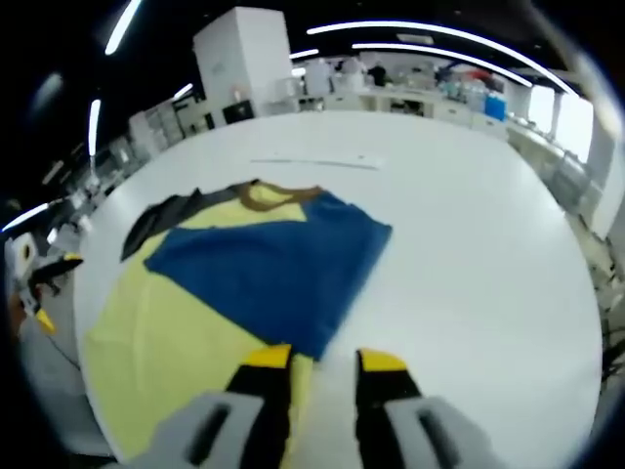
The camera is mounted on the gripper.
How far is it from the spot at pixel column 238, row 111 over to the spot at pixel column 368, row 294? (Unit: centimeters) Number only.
292.1
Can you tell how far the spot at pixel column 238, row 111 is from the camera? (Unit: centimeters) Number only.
208.5
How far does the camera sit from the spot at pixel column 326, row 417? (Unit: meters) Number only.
0.097
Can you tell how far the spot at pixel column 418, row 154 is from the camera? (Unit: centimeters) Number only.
33.0
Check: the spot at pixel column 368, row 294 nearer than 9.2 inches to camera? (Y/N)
Y
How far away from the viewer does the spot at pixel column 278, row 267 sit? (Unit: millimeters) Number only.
182
